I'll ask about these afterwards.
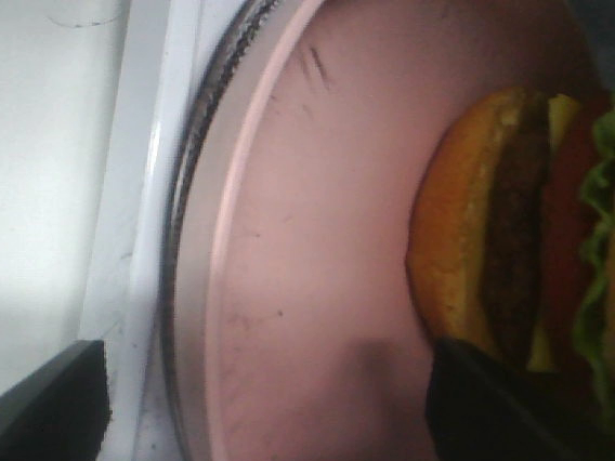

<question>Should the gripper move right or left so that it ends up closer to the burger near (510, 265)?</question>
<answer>right</answer>
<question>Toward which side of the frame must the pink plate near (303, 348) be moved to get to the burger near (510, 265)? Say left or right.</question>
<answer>right</answer>
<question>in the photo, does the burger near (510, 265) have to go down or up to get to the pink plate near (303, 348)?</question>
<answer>down</answer>
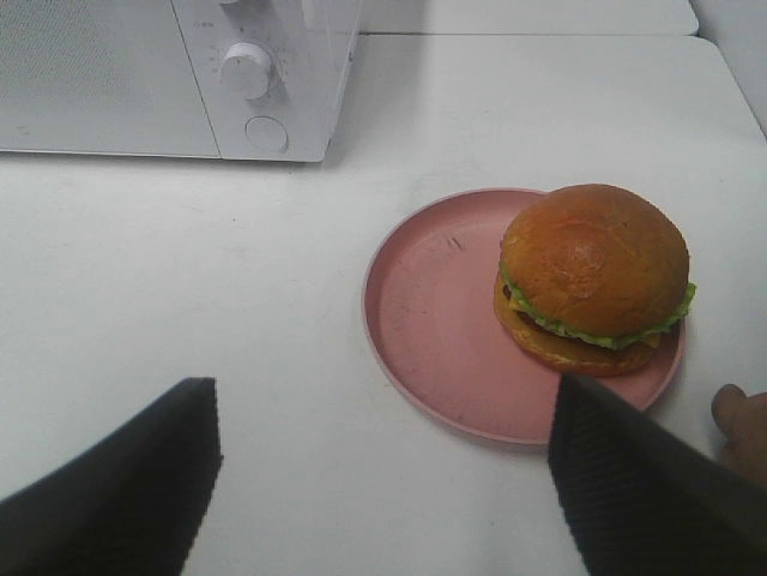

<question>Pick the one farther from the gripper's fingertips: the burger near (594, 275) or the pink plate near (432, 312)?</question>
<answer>pink plate</answer>
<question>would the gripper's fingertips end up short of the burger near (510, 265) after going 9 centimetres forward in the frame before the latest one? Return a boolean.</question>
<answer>false</answer>
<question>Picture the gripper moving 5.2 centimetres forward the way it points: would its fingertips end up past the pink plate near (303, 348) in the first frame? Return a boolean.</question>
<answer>true</answer>
